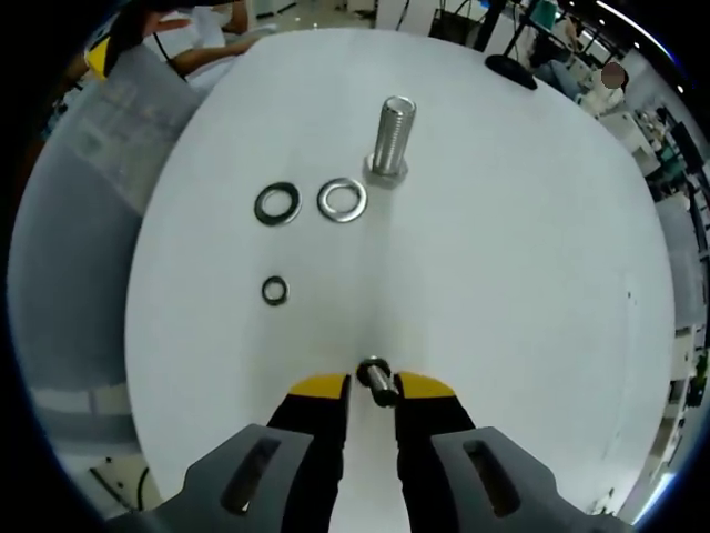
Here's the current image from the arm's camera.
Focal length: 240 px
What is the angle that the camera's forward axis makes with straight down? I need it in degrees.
15°
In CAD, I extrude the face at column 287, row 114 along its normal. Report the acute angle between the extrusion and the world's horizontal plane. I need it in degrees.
90°
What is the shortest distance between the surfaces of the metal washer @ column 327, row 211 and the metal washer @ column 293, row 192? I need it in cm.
1.2 centimeters
